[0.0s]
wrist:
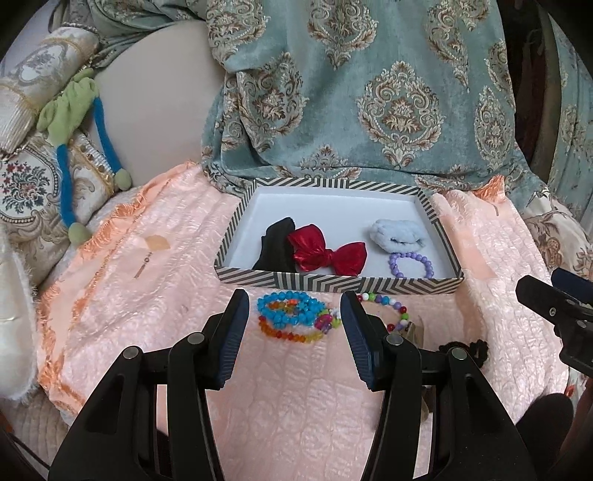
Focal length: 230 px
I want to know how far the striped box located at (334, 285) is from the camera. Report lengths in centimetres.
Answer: 26.5
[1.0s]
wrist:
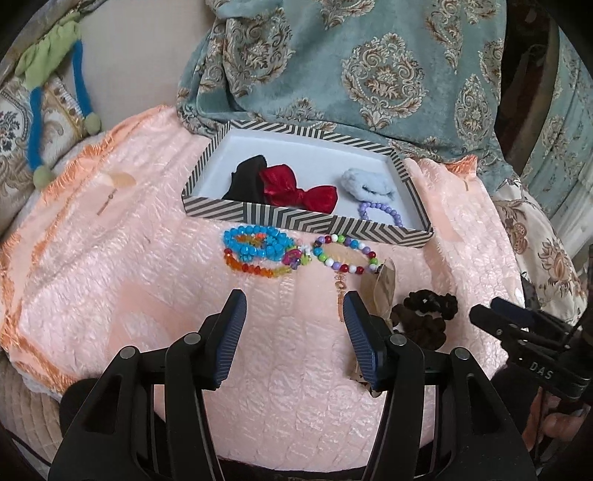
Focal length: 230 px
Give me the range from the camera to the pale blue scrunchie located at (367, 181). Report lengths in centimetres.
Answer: 30.6
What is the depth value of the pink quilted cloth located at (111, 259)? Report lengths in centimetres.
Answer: 18.9
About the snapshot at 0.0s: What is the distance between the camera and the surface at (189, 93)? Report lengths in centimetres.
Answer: 46.3
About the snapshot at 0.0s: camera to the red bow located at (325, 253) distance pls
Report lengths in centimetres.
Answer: 29.8
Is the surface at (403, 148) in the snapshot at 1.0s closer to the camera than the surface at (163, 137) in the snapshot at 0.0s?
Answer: yes
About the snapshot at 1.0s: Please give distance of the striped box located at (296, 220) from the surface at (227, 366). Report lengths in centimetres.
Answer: 20.4
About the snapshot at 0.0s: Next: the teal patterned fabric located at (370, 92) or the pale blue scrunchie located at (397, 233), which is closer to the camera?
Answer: pale blue scrunchie
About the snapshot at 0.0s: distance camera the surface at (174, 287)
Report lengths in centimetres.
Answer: 26.2
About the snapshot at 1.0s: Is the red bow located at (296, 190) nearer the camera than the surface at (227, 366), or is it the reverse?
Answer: surface at (227, 366)
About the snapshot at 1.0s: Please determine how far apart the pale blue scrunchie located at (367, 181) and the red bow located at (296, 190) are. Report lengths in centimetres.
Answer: 10.3
